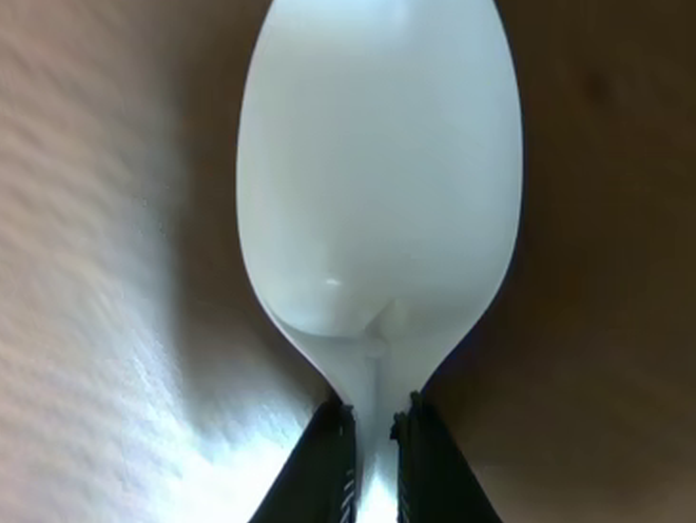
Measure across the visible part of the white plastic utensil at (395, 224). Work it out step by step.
Real size ≈ 3.8 cm
Edges: (239, 217), (516, 230)
Apparent size = sqrt((516 - 239)^2 + (230 - 217)^2) = 277 px
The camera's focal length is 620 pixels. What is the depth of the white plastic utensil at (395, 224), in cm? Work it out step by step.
Distance from the camera = focal length * real size / apparent size = 620 * 3.8 / 277 = 8.5 cm
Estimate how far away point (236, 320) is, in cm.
9.2
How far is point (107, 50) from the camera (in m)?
0.081
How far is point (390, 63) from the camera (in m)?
0.077
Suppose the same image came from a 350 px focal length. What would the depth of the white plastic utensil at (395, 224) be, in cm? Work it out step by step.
Distance from the camera = focal length * real size / apparent size = 350 * 3.8 / 277 = 4.8 cm
